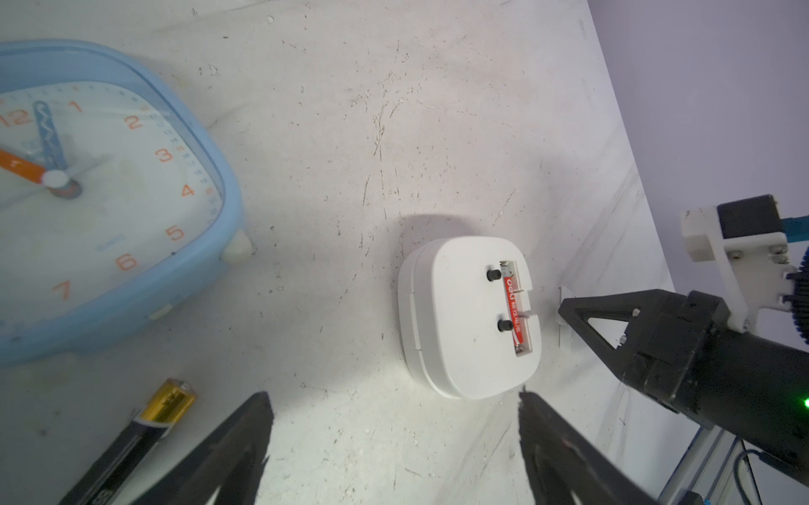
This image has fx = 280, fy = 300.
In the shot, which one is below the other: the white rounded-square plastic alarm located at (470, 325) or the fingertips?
the fingertips
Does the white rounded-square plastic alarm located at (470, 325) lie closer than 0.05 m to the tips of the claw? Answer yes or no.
no
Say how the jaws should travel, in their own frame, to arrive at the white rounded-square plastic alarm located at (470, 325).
0.042 m right, 0.023 m down, 0.065 m forward
